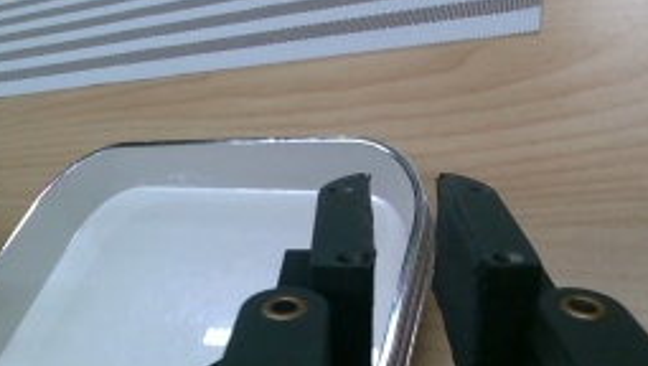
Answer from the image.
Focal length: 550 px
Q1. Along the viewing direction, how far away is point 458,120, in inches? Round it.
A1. It's roughly 8 in from the lens.

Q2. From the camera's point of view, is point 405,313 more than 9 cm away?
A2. Yes.

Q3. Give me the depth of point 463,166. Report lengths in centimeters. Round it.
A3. 18 cm.

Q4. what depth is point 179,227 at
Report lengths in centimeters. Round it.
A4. Somewhere near 21 cm.

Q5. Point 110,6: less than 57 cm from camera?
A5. Yes.

